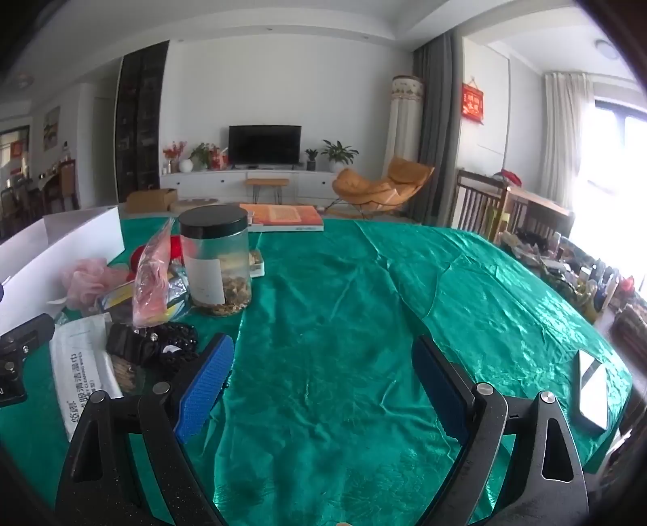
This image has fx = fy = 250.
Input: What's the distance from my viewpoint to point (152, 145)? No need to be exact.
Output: 2.39 meters
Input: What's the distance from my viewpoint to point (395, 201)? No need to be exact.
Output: 1.98 meters
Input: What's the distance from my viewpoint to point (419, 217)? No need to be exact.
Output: 2.63 meters
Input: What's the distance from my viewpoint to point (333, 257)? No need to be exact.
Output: 0.45 meters
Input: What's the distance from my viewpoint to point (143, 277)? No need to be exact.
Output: 0.20 meters
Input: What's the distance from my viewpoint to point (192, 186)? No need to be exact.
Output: 2.64 meters
